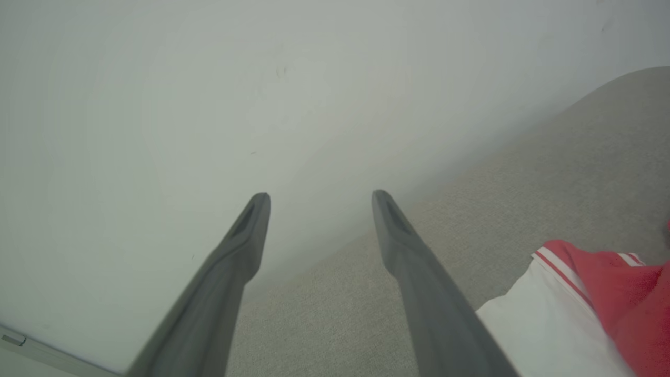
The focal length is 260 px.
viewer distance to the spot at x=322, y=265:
40.1 centimetres.
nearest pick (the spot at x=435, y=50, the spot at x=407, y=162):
The spot at x=435, y=50.
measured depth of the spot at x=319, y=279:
37.9 centimetres.
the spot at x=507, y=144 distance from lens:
61.0 centimetres.
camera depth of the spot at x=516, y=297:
25.2 centimetres.
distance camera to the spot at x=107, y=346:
52.3 centimetres.
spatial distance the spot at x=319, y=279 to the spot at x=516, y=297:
23.9 centimetres.
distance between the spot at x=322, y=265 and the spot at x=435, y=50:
42.2 centimetres.
